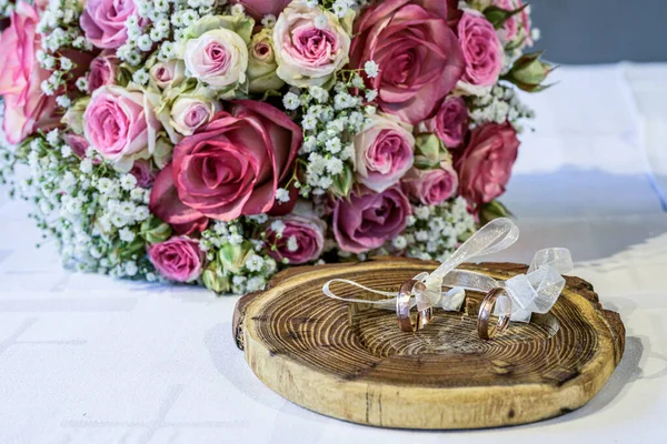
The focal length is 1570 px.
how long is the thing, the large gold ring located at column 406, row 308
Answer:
About 2 cm, I think.
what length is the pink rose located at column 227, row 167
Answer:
Probably 8 cm.
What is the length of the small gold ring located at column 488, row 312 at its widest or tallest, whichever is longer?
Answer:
Approximately 2 cm.
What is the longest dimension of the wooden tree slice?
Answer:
It measures roughly 15 cm.
